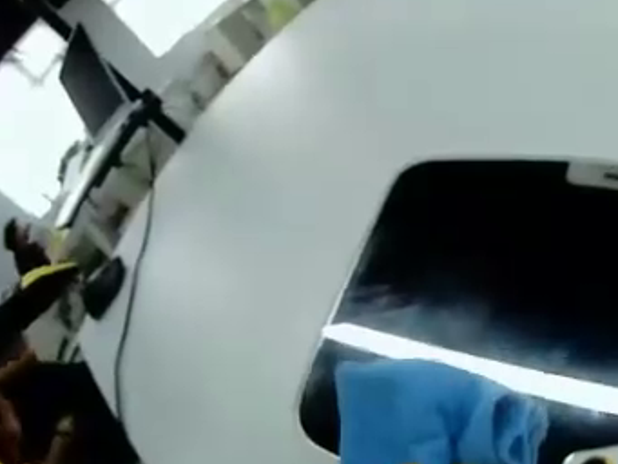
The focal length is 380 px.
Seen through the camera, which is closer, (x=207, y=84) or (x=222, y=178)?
(x=222, y=178)

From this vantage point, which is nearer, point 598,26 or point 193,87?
point 598,26

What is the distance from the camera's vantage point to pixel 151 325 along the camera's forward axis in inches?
13.47

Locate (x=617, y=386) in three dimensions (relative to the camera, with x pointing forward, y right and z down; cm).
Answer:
(8.7, 9.8, 4.9)

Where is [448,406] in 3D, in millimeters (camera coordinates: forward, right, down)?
(102, 41, 53)

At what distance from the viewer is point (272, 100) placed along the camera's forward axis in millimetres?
465

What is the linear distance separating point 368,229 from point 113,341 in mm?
354

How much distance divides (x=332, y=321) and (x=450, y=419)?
92mm

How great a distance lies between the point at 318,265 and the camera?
0.23 m

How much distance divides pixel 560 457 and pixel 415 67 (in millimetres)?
302

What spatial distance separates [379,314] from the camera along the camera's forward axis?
0.556 feet

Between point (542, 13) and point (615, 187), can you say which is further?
point (542, 13)

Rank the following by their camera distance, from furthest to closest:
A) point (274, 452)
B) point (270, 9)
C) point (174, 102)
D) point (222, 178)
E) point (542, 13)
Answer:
1. point (174, 102)
2. point (270, 9)
3. point (222, 178)
4. point (542, 13)
5. point (274, 452)

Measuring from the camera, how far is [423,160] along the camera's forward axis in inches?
8.34

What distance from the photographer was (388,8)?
0.46 metres

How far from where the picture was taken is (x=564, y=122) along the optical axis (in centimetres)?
17.0

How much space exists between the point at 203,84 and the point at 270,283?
495.5 cm

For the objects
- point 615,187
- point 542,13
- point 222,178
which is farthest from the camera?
point 222,178

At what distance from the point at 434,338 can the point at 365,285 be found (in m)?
0.05

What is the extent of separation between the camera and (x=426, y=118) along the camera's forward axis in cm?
24.3

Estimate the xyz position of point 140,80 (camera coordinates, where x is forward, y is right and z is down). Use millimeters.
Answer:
(4177, -2182, -1890)

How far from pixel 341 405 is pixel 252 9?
15.908ft

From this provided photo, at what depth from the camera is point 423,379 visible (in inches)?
4.44
